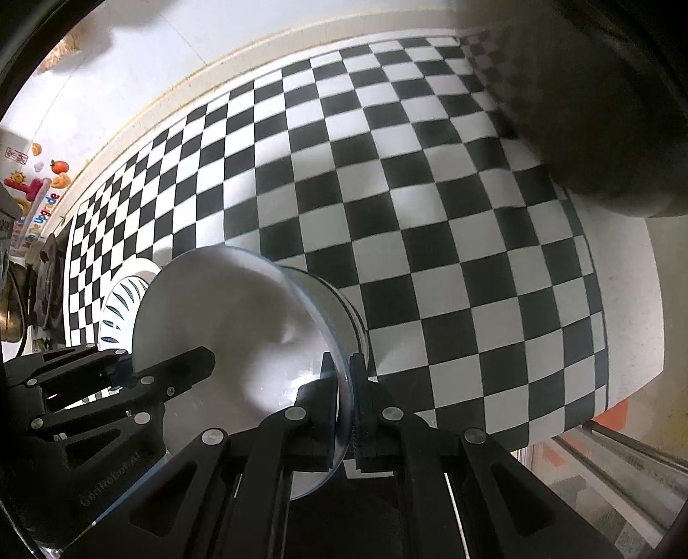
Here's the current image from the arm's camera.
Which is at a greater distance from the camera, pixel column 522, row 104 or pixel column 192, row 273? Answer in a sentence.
Pixel column 522, row 104 is farther.
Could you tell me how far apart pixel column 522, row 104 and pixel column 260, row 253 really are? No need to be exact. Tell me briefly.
approx 296 millimetres
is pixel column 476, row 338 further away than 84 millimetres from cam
yes
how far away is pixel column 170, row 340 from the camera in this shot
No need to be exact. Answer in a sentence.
It's roughly 126 millimetres from the lens.
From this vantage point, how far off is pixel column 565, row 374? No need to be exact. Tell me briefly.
175 millimetres.
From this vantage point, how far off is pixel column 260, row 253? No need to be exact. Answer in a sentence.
The camera is 254 millimetres from pixel column 260, row 253.
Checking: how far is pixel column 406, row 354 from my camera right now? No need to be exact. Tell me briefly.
Roughly 212 millimetres from the viewpoint.
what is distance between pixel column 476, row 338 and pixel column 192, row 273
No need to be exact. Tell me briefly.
Estimated: 209 millimetres.
